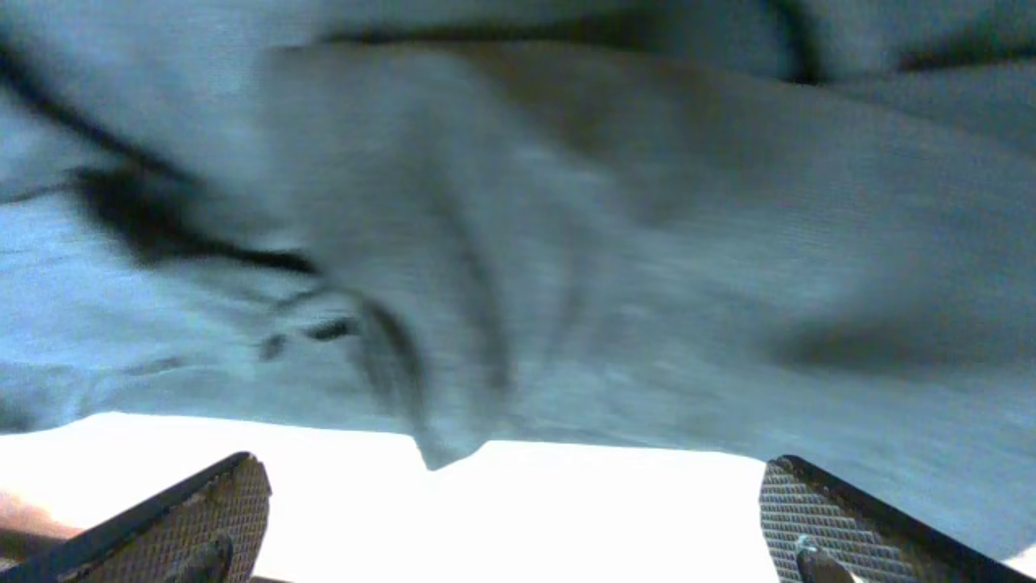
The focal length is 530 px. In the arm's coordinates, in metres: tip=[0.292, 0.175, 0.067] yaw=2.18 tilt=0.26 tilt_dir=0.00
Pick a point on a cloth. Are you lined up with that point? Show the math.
Cloth: pixel (465, 243)
Where the gripper would land: (551, 264)
Gap right in the image: about -0.023 m
Gap up in the image: about 0.009 m
Image right, in the arm's axes = (cos(yaw), sin(yaw)) = (cos(2.18), sin(2.18)) = (-0.572, 0.820)
Image up, in the arm's axes = (-sin(yaw), cos(yaw)) = (-0.820, -0.572)
Move = gap right * image right + gap up * image up = -0.023 * (-0.572, 0.820) + 0.009 * (-0.820, -0.572) = (0.006, -0.024) m
New position = tip + move = (0.292, 0.175) + (0.006, -0.024) = (0.298, 0.151) m
Length of the move = sqrt(0.006^2 + (-0.024)^2) = 0.025 m
Lined up (within 0.02 m)? 0.025 >= 0.02, so no
